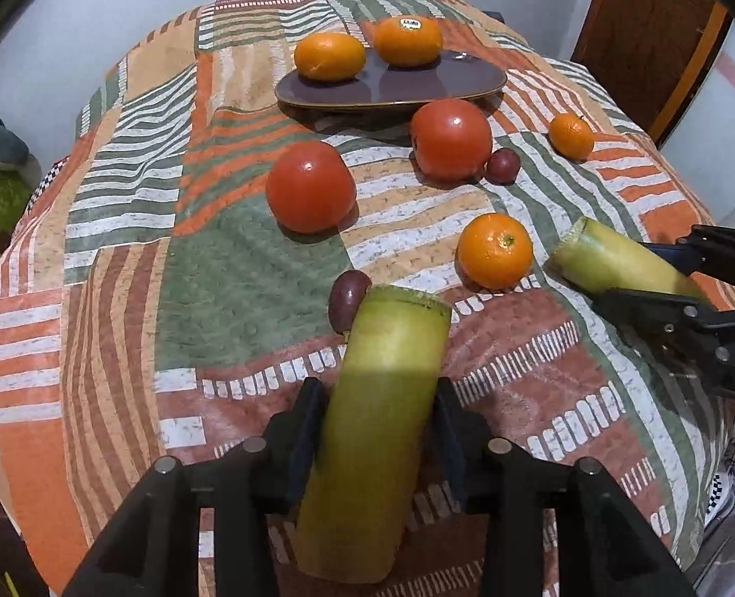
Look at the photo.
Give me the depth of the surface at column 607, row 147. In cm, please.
Approximately 19.1 centimeters.

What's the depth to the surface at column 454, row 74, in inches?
Approximately 8.9 inches.

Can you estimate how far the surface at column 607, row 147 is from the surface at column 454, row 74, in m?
Approximately 0.156 meters.

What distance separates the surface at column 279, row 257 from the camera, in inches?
Approximately 6.0 inches.

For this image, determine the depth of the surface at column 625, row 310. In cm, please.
Approximately 10.9 centimeters.

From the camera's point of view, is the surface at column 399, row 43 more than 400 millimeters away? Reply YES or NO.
NO.

